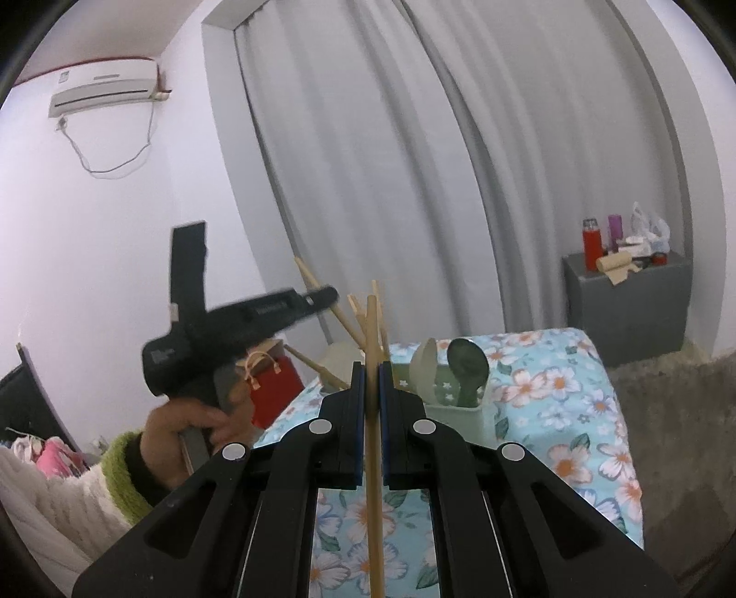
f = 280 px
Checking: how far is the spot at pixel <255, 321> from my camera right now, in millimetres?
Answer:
The camera is 163 millimetres from the spot at pixel <255, 321>.
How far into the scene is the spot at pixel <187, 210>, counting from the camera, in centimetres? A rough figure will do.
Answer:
130 centimetres, roughly.
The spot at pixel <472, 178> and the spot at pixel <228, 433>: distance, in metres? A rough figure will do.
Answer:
Estimated: 1.05 metres.
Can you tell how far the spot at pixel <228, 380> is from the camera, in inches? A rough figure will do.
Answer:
Approximately 6 inches.
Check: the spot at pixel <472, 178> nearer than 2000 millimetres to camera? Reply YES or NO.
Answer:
YES
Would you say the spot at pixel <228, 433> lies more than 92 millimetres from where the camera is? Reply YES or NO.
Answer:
YES
